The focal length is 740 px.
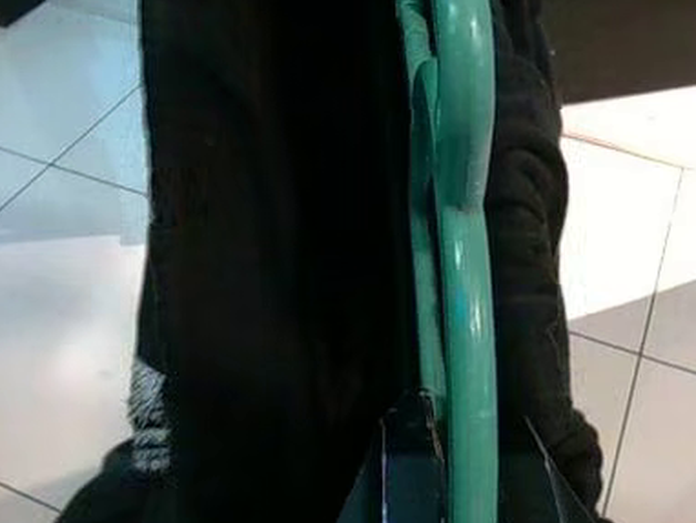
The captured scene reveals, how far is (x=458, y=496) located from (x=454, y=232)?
0.084 ft

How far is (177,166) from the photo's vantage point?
11.0 centimetres

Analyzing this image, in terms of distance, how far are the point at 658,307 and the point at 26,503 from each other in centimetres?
88.9

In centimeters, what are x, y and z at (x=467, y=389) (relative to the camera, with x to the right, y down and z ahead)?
(1.2, 1.2, 7.0)

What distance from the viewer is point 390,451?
0.076 m

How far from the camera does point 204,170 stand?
0.111m

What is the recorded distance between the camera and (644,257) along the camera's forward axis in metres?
1.095

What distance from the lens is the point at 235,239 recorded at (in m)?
0.112

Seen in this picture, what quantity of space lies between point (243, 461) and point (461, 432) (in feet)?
0.157

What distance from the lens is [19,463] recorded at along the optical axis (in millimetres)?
967

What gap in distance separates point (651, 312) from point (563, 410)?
39.37 inches

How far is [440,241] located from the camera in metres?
0.074

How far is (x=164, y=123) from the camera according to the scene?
111mm

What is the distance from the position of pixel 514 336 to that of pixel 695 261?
1.095 metres

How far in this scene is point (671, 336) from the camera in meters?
0.993

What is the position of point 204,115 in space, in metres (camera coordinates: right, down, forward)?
(-0.021, -0.022, 0.112)

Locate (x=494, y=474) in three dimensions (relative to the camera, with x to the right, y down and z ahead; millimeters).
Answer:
(14, 21, 70)

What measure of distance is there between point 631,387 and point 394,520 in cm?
96.0
